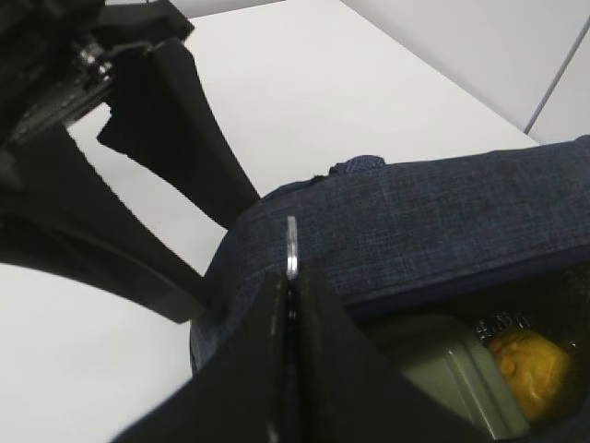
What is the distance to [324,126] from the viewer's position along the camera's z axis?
507mm

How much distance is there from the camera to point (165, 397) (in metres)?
0.303

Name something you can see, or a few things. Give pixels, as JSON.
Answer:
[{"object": "yellow pear", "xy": [530, 365]}, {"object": "pale green lunch box", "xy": [443, 378]}]

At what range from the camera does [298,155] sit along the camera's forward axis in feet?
1.543

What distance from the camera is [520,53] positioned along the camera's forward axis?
1.643ft

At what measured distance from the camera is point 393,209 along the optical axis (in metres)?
0.179

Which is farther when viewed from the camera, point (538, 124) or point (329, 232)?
point (538, 124)

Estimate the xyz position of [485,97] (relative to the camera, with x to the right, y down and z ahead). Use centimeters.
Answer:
(23.1, -13.2, 56.0)

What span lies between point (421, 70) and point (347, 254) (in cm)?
49.5

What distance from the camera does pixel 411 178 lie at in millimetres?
186

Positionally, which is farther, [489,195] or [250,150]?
[250,150]

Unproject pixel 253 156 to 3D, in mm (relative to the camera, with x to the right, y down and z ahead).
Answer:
(-45, -50, 466)

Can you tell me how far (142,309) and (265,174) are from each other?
0.173 meters

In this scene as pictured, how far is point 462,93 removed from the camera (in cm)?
56.7

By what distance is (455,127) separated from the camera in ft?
1.700

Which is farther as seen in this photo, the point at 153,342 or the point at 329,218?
the point at 153,342

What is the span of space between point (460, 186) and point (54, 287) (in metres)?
0.314
